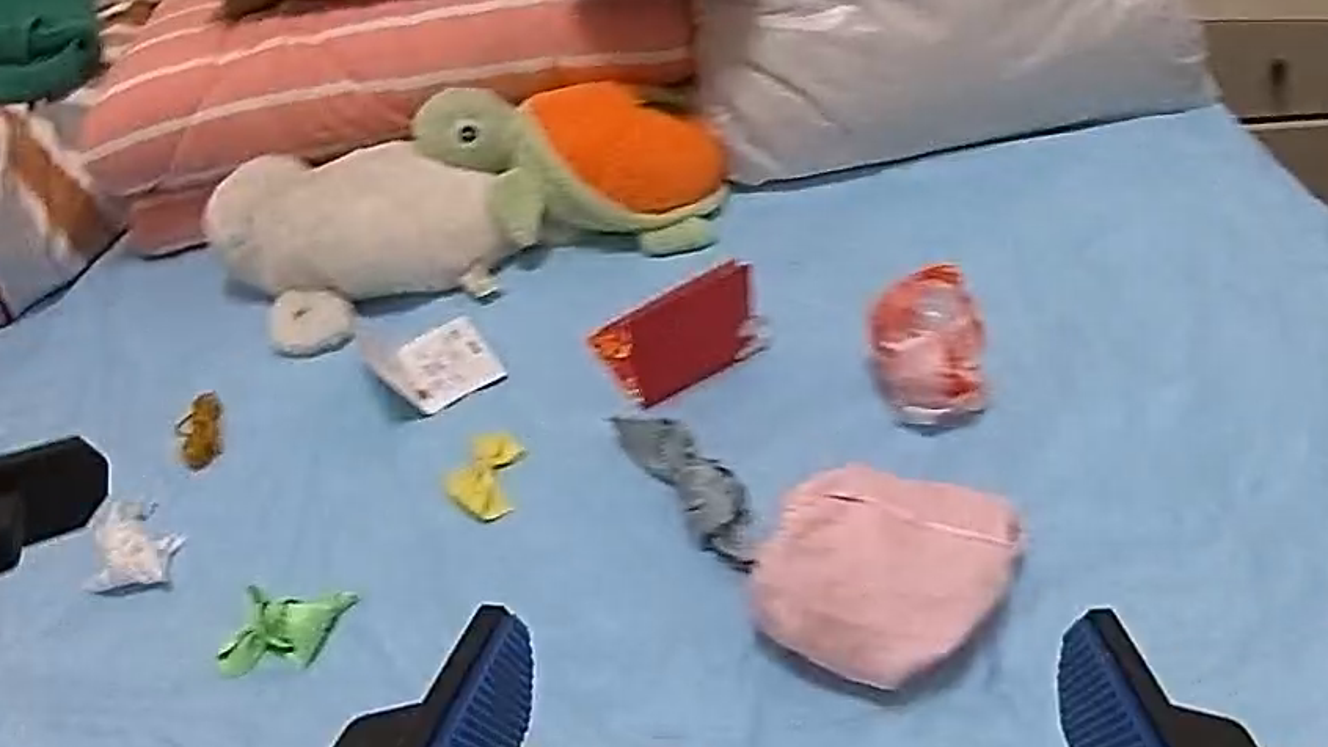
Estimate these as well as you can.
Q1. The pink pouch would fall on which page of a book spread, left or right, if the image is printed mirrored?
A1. left

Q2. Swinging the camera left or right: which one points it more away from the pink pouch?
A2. left

